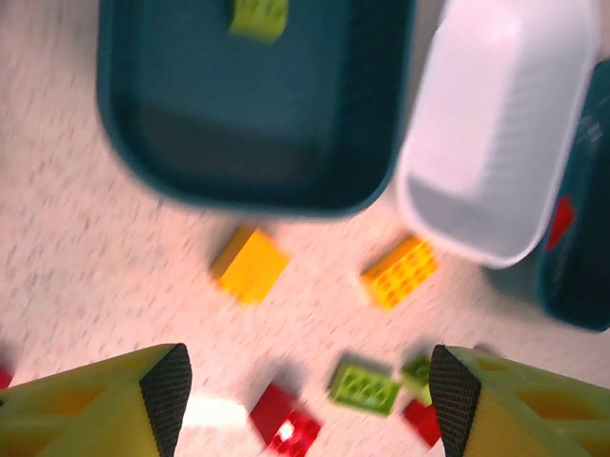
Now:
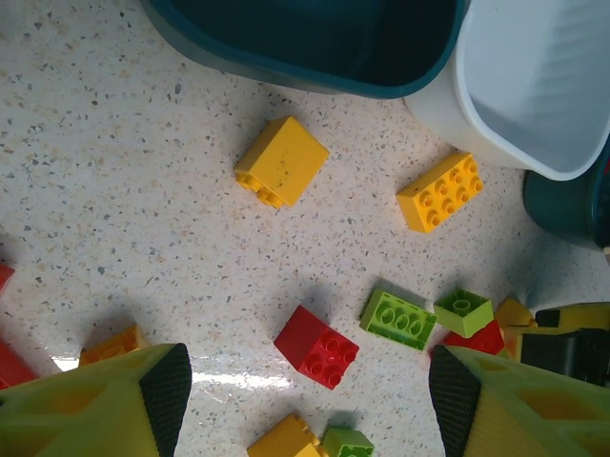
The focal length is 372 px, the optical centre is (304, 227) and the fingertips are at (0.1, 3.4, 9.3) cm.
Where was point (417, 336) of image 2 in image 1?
[384, 402]
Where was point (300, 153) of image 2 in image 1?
[268, 254]
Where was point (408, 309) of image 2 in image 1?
[373, 379]
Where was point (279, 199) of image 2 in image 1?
[250, 294]
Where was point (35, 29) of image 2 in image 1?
[37, 173]
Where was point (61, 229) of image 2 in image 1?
[56, 334]
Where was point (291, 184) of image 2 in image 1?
[260, 280]
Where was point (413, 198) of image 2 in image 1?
[373, 281]
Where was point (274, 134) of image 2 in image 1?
[243, 240]
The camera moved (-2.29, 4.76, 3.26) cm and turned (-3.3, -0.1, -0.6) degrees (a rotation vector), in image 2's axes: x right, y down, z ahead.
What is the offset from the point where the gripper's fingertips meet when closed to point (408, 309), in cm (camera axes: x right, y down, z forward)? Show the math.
Same point in image 1: (373, 379)
Lens distortion: small
Without the rotation = (373, 379) rotated by (3.3, 0.1, 0.6) degrees = (371, 355)
Shift in y = 355 - 309 = 46 px
Pixels from centre = 355 - 227 = 128 px
Depth = (focal length * move down - pixels from centre * move ahead) / shift = (372 * 4.76 - 128 * 3.26) / 46 = (1770.72 - 417.28) / 46 = 1353.44 / 46 = 29.4 cm
Right of the camera = (x - centre x) * depth / focal length = (408 - 304) * 29.4 / 372 = 8.2 cm
Down from the camera = (y - centre y) * depth / focal length = (309 - 227) * 29.4 / 372 = 6.5 cm
Offset = (right, down, depth) - fingertips = (8.2, 6.5, 29.4) - (0.1, 3.4, 9.3) = (8.1, 3.1, 20.1) cm
Between the fingers? no
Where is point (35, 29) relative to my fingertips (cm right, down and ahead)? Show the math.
Same point in image 1: (37, 173)
Lens distortion: small
Without the rotation = (37, 173) rotated by (3.3, 0.1, 0.6) degrees = (36, 148)
Shift in y = 148 - 29 = 119 px
Pixels from centre = 148 - 227 = -79 px
Depth = (focal length * move down - pixels from centre * move ahead) / shift = (372 * 4.76 - (-79) * 3.26) / 119 = (1770.72 - (-257.54)) / 119 = 2028.26 / 119 = 17.0 cm
Right of the camera: about -12.4 cm
Down from the camera: about -9.2 cm
Offset = (right, down, depth) - fingertips = (-12.4, -9.2, 17.0) - (0.1, 3.4, 9.3) = (-12.5, -12.6, 7.7) cm
Between the fingers? no
